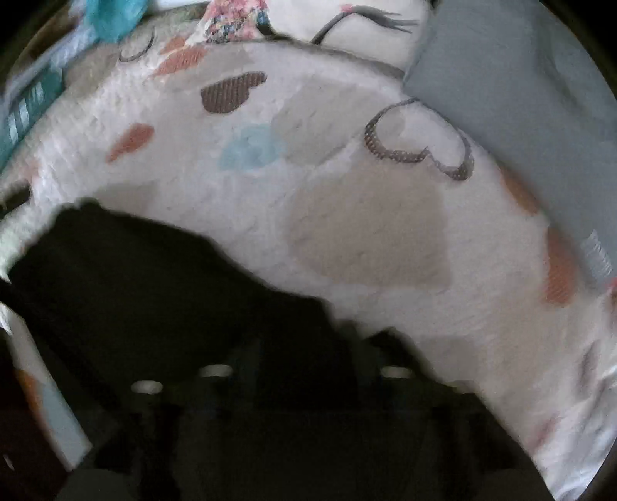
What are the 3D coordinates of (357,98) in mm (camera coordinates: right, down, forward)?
(50, -158, 185)

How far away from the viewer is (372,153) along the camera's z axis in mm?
163

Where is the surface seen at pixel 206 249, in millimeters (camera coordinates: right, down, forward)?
(-62, -9, 141)

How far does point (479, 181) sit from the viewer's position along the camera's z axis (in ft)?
0.521

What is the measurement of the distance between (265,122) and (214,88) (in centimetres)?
9.7

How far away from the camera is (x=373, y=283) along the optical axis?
0.132 metres

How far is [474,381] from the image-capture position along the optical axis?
0.366 ft

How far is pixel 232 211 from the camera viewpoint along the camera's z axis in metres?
0.150

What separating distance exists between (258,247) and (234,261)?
0.055 ft

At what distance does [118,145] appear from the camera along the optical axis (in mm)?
171

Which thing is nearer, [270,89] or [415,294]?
[415,294]

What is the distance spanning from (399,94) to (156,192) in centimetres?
25.1

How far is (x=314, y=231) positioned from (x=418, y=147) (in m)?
0.121

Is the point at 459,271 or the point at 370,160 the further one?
the point at 370,160

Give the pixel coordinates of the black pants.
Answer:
(154,278)

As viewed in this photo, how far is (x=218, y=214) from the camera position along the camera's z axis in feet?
0.489

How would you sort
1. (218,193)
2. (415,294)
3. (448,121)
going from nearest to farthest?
1. (415,294)
2. (218,193)
3. (448,121)

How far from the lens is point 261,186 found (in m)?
0.155
